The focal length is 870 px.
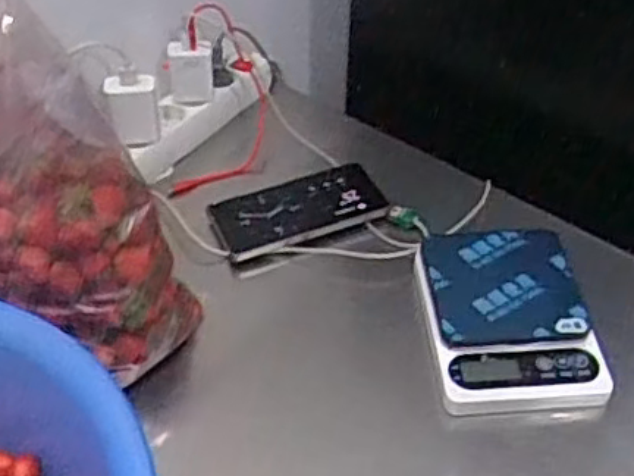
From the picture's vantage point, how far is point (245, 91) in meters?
0.959

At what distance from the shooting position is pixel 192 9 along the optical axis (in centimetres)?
86.9

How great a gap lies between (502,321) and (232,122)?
39.8 centimetres

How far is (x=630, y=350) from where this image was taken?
2.422ft

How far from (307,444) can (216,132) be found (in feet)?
1.236

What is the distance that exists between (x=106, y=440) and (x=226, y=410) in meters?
0.189

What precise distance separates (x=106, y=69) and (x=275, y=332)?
0.983 feet

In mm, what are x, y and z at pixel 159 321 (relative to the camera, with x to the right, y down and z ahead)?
(-122, 64, 670)

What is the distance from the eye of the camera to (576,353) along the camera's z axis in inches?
28.02

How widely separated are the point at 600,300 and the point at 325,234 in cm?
26.0

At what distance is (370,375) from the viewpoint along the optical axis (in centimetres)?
78.2

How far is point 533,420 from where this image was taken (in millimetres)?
704

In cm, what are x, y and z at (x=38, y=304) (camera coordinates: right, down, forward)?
(-20.7, 5.0, 64.6)

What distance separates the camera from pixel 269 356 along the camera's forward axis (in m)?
0.785

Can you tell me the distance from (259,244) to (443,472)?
0.271 meters

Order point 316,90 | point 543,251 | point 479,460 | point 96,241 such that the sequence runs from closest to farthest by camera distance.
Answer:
1. point 96,241
2. point 479,460
3. point 543,251
4. point 316,90

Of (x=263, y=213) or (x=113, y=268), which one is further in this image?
(x=263, y=213)

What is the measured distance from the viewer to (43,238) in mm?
618

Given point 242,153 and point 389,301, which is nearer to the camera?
point 389,301

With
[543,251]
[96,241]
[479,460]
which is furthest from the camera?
[543,251]

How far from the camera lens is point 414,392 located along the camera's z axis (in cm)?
76.3

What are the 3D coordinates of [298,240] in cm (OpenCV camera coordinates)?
(-1.7, 0.2, 82.4)

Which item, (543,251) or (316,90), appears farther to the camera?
(316,90)
